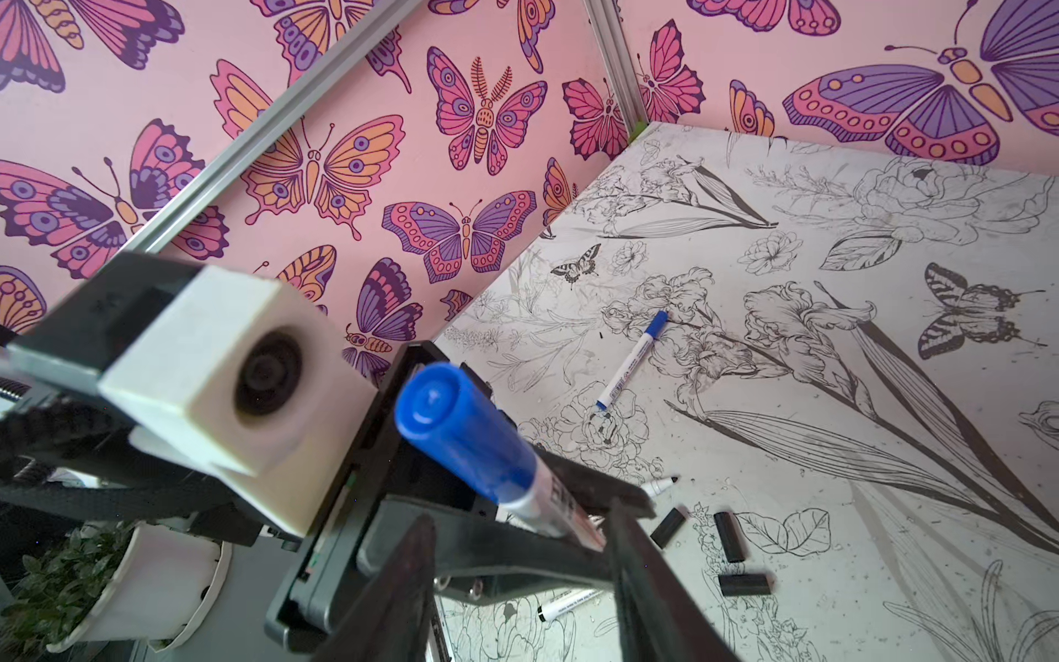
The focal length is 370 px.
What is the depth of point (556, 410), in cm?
47.9
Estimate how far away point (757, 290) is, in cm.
42.4
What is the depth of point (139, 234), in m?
0.491
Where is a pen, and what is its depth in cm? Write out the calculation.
Position in the image: (652, 332)
Edge pixels: (599, 408), (666, 312)
Size in the image = sqrt((666 - 599)**2 + (408 - 312)**2) = 117 px
Real size ~ 13.8 cm
Depth = focal length * real size / size in the image = 370 * 13.8 / 117 = 43.6 cm
